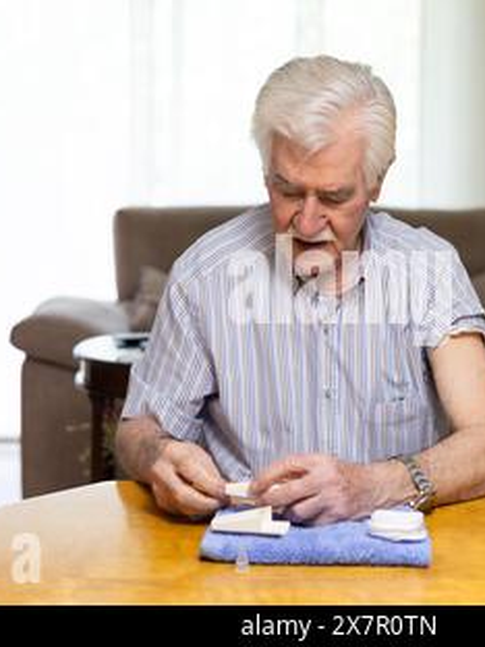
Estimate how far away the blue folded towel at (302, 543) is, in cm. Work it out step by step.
Opposite edges: (202, 540), (430, 543)
Physical size ≈ 22.7 cm
Size in the image = √((430 − 202)² + (543 − 540)²) = 228 px
Focal length ≈ 1590 px
Depth = focal length × physical size ÷ size in the image = 1590 × 22.7 ÷ 228 = 158.3 cm
